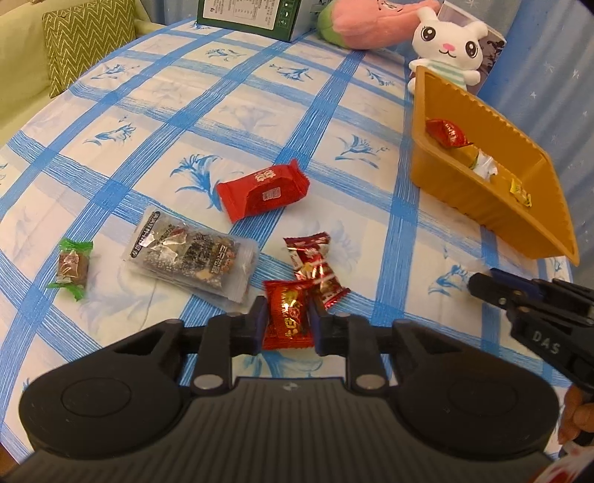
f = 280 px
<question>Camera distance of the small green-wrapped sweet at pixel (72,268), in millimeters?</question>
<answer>The depth is 144 millimeters.</answer>
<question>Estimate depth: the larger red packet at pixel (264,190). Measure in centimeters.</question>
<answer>Somewhere near 19.5 centimeters.</answer>
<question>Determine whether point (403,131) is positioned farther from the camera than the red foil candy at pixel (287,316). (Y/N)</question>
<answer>Y</answer>
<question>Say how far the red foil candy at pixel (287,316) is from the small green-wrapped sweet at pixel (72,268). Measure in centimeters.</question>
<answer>That's roughly 14.7 centimeters.</answer>
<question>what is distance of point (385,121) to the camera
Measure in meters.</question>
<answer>The depth is 0.322 meters.</answer>
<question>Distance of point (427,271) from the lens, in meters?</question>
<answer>Roughly 0.215 meters.</answer>
